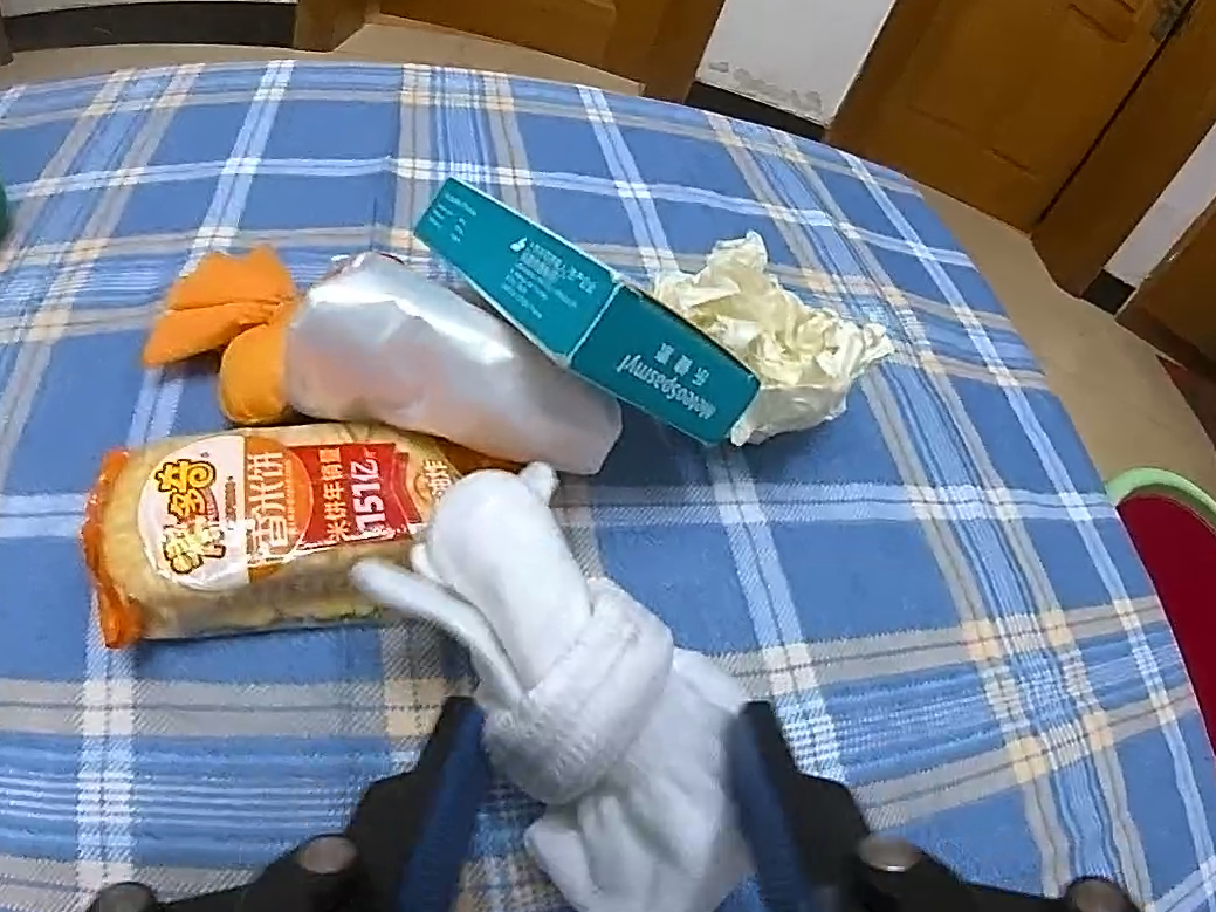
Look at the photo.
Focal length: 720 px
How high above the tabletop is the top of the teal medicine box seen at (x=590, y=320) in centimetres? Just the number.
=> 6.4
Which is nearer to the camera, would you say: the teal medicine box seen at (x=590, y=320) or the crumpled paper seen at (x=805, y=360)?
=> teal medicine box
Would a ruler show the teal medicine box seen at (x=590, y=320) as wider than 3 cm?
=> No.
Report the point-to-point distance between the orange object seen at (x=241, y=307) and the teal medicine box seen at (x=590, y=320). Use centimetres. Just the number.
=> 10.1
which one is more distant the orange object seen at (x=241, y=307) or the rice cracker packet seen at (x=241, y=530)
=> orange object
